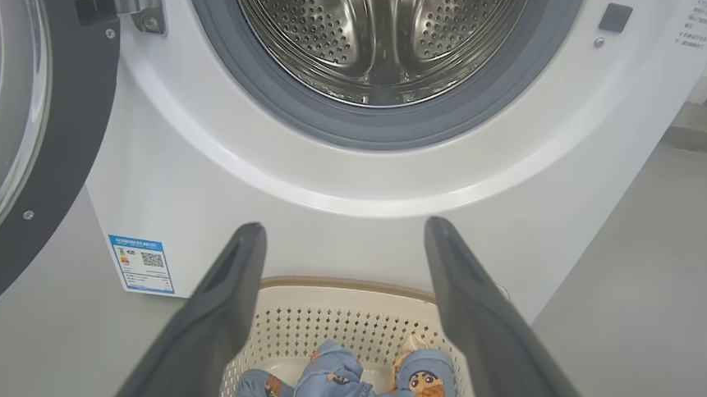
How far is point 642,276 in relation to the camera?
2.484ft

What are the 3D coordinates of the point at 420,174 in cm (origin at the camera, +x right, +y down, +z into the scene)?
(7.1, -2.6, 43.6)

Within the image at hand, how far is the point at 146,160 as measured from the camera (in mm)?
414

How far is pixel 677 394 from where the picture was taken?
58.6 centimetres

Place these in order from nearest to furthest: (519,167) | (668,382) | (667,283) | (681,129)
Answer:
(519,167), (668,382), (667,283), (681,129)

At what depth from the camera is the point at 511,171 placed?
16.38 inches

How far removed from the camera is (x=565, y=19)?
1.056ft

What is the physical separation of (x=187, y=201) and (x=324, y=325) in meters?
0.22

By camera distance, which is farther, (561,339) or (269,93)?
(561,339)

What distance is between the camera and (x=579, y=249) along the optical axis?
1.580 ft

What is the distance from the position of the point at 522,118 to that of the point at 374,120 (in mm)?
143

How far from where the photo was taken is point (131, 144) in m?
0.40

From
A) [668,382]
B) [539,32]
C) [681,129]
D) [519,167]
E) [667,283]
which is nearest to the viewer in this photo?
[539,32]

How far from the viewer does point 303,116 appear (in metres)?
0.39

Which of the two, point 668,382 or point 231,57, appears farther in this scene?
point 668,382

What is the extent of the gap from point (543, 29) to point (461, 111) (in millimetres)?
98

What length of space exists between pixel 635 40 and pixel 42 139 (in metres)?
0.46

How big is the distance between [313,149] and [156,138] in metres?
0.15

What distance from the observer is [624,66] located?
341mm

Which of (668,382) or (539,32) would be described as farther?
(668,382)

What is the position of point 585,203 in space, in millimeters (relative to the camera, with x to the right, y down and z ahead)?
(247, 6, 434)

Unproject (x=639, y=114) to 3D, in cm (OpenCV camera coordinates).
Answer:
(26.1, -7.6, 36.1)

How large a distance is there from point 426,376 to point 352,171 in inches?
9.03
